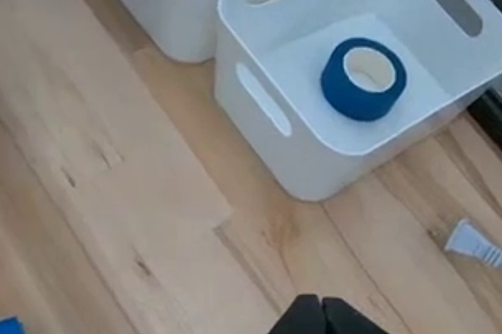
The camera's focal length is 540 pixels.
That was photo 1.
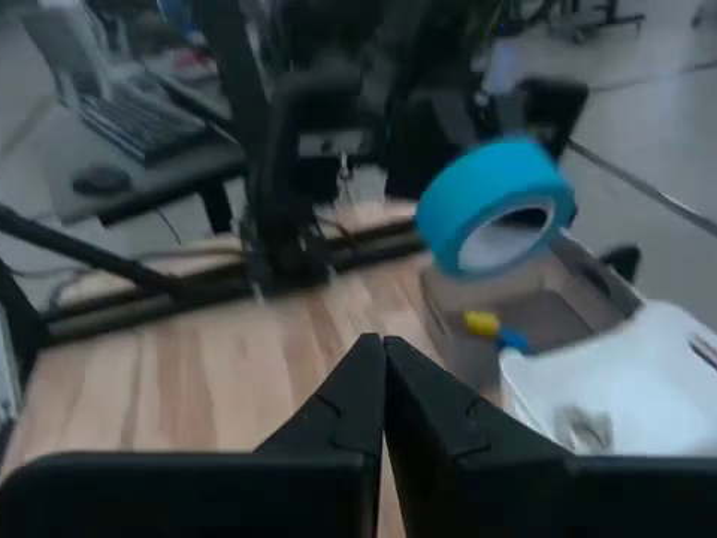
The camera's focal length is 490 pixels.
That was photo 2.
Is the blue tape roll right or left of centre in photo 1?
right
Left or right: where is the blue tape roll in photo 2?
right
